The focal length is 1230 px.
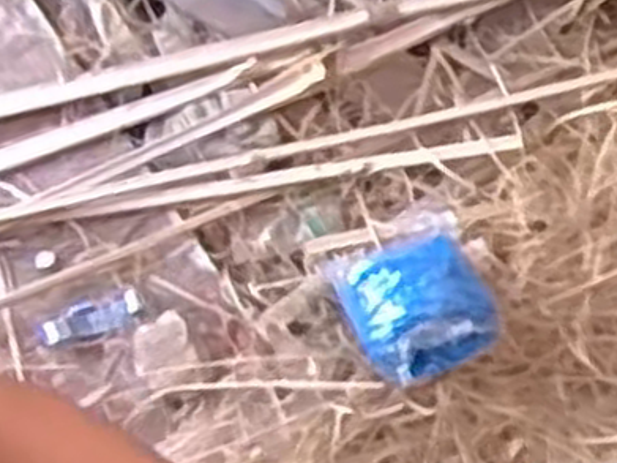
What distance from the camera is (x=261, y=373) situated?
94.8 centimetres

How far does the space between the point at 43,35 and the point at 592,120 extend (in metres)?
0.47

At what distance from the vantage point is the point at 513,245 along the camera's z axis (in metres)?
1.00

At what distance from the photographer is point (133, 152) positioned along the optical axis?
3.355ft

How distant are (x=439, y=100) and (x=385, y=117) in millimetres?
50

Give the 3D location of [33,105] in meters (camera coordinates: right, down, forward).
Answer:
(-0.228, -0.105, 1.049)

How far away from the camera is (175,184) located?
1017 mm

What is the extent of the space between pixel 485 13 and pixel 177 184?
0.998 ft

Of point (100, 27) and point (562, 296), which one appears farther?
point (100, 27)

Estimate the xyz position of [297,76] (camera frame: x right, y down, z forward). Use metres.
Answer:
(-0.009, -0.130, 1.039)

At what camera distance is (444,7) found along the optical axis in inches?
41.85

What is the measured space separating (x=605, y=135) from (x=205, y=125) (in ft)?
1.09

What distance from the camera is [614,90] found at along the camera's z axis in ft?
3.35

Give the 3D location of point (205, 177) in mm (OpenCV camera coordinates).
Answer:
(-84, -44, 1019)

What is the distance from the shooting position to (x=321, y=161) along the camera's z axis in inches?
40.25

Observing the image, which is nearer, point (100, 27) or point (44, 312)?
point (44, 312)

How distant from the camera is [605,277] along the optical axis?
978mm

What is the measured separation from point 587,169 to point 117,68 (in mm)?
403

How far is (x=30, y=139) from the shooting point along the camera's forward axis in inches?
40.84

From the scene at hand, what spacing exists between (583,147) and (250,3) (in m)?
0.32
